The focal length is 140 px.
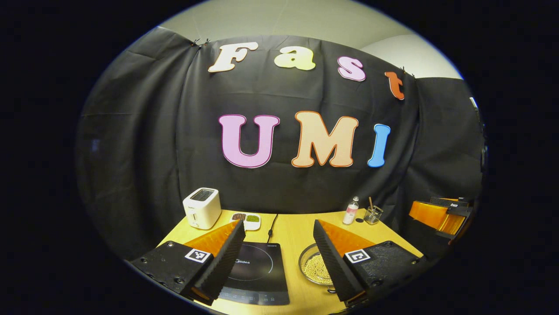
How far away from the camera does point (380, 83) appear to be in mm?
582

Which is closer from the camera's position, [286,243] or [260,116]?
[286,243]

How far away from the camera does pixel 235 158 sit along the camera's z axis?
0.65 meters

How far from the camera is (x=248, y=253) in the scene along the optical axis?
36.6 cm

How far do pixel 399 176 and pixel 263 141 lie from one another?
0.91 m

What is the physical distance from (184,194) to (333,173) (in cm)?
82.3

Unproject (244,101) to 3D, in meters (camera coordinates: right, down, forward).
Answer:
(-0.171, -0.327, 0.598)

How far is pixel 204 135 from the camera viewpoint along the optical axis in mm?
616

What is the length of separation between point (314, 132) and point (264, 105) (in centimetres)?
27.4

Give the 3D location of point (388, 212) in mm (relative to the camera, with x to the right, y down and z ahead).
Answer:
(771, 410, 720)

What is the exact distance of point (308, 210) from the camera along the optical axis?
2.383 feet

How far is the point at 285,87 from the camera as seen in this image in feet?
1.94

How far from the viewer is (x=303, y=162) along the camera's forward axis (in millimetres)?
662

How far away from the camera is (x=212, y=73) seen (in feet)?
1.85

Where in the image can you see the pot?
[315, 267]

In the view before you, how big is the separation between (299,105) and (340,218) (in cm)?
71.3

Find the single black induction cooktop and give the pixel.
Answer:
[257,274]
